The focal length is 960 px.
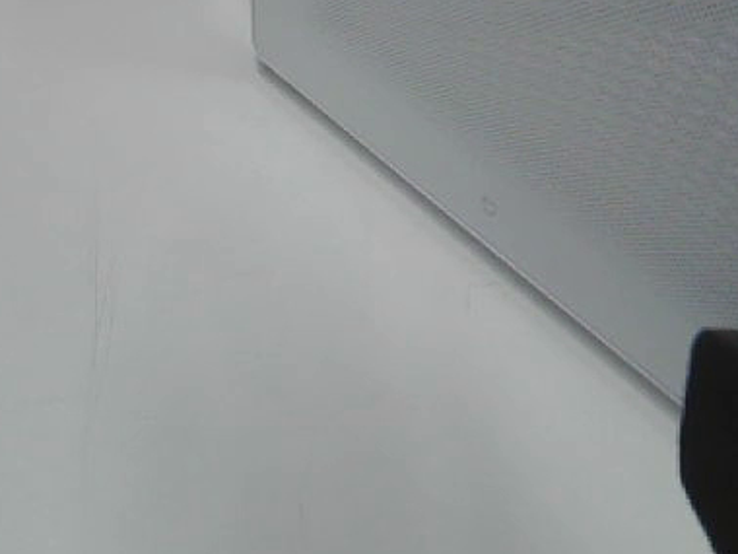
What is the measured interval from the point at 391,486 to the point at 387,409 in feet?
0.113

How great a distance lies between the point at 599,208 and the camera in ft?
1.274

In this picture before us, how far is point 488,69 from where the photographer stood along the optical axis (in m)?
0.392

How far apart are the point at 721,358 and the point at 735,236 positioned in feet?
0.802

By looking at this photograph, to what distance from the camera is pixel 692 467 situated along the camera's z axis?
4.98 inches

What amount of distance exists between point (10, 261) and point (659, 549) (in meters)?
0.308

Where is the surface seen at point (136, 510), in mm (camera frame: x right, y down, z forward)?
(-92, 91, 384)

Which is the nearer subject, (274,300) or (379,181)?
(274,300)

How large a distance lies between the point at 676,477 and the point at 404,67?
20.7 centimetres

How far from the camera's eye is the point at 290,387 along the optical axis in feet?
1.381

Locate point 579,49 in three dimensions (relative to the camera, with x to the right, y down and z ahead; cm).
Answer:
(7.7, -8.3, 34.9)

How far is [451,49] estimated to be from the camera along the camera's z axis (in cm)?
40.3

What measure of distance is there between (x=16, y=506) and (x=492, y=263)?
0.236m

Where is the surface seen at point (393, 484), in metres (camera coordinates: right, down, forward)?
(0.009, 0.083, 0.398)

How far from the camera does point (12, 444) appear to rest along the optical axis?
1.304ft

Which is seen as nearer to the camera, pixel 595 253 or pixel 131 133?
pixel 595 253

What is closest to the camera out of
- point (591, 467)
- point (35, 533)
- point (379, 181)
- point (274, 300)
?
point (35, 533)

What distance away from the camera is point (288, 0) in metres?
0.478

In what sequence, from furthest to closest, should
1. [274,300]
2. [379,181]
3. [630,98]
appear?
1. [379,181]
2. [274,300]
3. [630,98]

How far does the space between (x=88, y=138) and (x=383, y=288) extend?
182 millimetres

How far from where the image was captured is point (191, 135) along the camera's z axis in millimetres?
508

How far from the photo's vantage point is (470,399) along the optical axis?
42.3 centimetres

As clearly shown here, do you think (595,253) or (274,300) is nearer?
(595,253)
